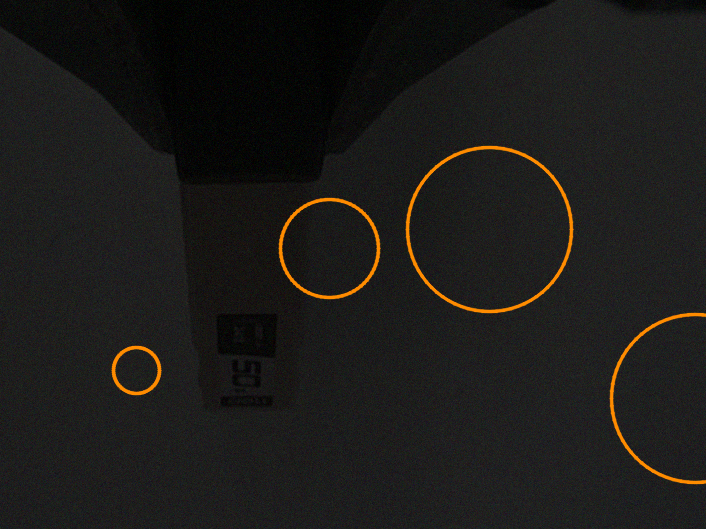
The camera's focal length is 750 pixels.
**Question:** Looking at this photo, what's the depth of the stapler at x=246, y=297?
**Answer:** About 6.7 inches.

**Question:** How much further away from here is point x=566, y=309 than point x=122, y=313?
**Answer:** About 2.2 inches.

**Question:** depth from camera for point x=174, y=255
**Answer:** About 10.1 inches.

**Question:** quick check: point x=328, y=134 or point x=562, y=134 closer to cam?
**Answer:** Point x=328, y=134.

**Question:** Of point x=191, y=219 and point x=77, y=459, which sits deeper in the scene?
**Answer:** Point x=77, y=459.

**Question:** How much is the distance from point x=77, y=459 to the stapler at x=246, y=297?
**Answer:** About 5.3 inches.

